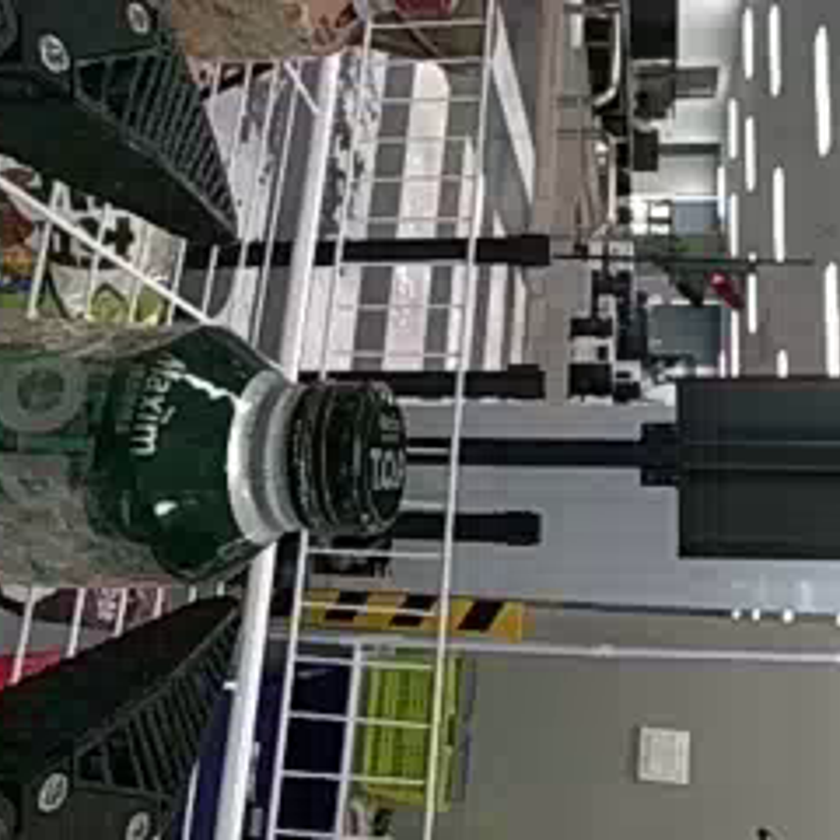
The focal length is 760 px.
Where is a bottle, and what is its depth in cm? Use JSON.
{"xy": [117, 453], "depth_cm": 15.9}
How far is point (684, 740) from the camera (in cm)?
185.5
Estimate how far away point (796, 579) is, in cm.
193.1
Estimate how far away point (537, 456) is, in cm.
132.7
